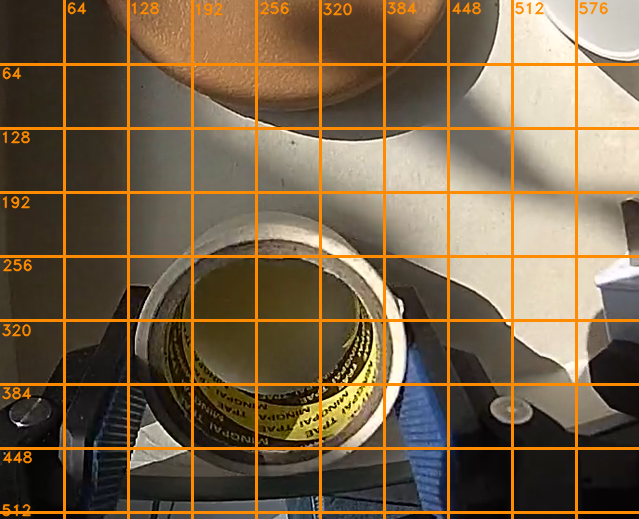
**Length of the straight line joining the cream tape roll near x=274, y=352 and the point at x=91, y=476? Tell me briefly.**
~0.058 m

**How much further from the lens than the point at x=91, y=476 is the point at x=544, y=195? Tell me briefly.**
0.071 m behind.

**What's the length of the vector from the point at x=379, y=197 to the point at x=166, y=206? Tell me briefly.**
About 0.049 m.

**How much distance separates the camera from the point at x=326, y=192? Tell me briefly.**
That's 0.131 m.

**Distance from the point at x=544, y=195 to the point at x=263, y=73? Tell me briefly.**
Roughly 0.082 m in a straight line.

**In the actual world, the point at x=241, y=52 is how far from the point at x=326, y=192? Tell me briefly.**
About 0.039 m, straight-line.

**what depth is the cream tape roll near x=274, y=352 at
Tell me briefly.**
About 0.125 m.

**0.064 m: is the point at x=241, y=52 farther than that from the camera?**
Yes.

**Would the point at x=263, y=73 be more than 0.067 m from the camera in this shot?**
Yes.

